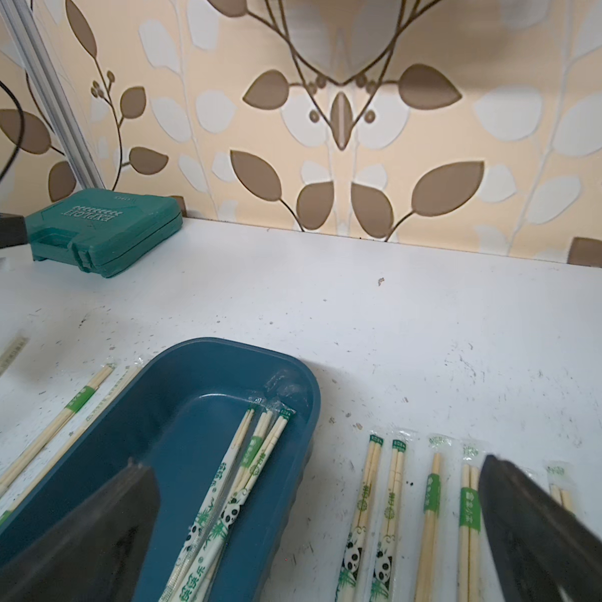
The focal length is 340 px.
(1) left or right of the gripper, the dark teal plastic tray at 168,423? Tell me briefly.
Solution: Left!
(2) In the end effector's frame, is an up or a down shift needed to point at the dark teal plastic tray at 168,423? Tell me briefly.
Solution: You'd move down.
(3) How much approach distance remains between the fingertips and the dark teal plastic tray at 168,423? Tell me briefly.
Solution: 17.5 cm or so.
